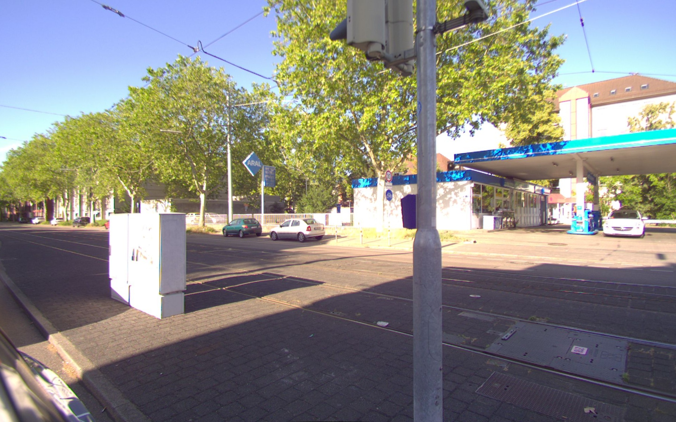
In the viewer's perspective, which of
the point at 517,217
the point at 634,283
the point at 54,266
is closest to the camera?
the point at 634,283

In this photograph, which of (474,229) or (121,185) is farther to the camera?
(121,185)

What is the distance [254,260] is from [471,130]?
15671 mm

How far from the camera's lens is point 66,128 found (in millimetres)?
50676

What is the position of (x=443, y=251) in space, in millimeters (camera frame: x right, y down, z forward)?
(4851, 1787, 15376)

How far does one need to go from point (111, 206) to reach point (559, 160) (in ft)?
222

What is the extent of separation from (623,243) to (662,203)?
30.2 m

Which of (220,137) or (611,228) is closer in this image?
(611,228)

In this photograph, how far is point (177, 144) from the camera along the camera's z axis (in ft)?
118

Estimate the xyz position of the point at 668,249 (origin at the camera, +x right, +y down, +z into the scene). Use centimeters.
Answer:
(1284, 149, 1345)

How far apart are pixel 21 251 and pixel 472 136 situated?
2297 centimetres

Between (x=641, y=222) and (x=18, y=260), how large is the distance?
90.3 ft

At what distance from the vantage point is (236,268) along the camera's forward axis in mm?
9150

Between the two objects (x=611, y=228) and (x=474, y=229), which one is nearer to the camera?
(x=611, y=228)

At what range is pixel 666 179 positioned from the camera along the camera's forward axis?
3613 cm

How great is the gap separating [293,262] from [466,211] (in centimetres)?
1596

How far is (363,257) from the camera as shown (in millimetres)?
11483

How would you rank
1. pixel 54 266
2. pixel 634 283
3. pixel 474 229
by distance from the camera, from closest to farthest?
pixel 634 283 < pixel 54 266 < pixel 474 229

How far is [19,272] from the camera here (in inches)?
362

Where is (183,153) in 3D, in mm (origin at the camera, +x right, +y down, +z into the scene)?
(-14885, -5535, 35165)

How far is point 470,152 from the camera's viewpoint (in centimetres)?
2242

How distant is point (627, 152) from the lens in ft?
63.9

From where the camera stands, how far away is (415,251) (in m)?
15.5
